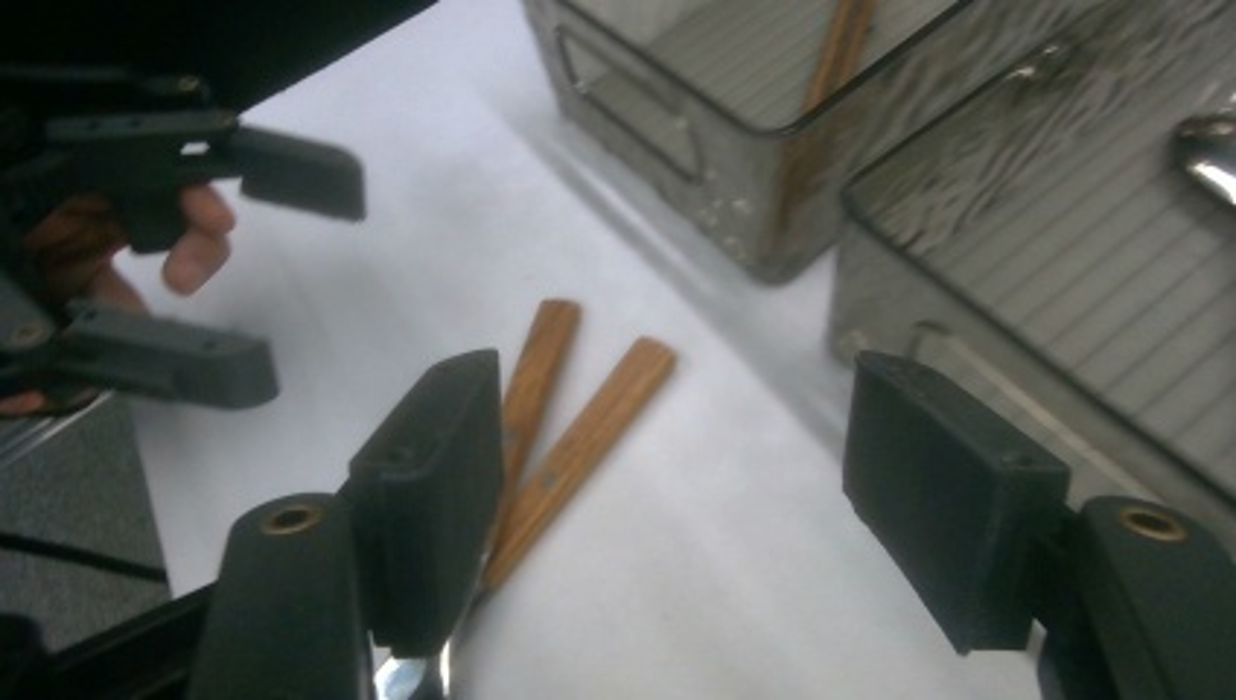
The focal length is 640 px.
camera depth of the wooden handle at (x=636, y=377) (millimeters) = 218
longest extent of the wooden handle at (x=636, y=377) (millimeters) = 95
the wooden handle at (x=636, y=377) grip opening (millimeters) = 16
